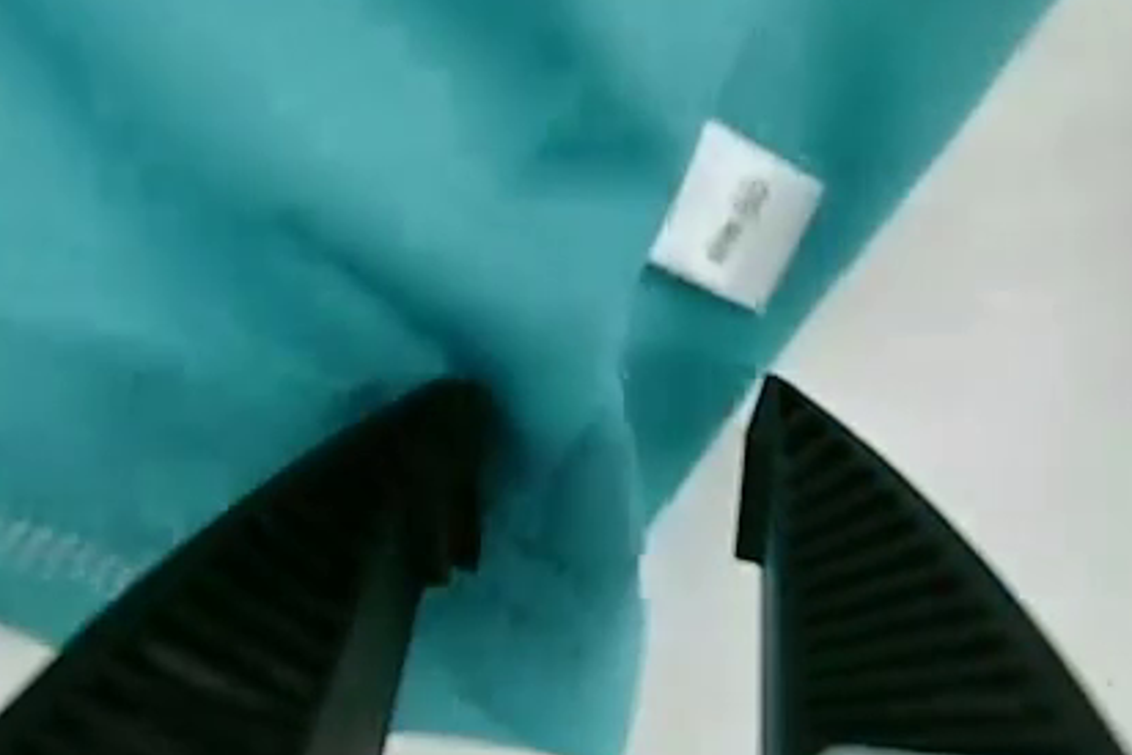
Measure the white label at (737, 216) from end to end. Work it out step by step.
Physical size ≈ 1.6 cm
Opposite edges: (704, 289), (769, 149)
Size in the image = sqrt((769 - 704)^2 + (289 - 149)^2) = 154 px
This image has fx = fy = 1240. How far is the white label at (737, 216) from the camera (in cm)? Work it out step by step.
Distance from the camera = focal length * physical size / size in the image = 1240 * 1.6 / 154 = 12.9 cm
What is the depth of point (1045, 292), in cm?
13.3
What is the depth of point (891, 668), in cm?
8.9
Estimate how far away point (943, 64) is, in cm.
12.2
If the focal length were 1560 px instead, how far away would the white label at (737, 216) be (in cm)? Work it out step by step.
Distance from the camera = focal length * physical size / size in the image = 1560 * 1.6 / 154 = 16.2 cm
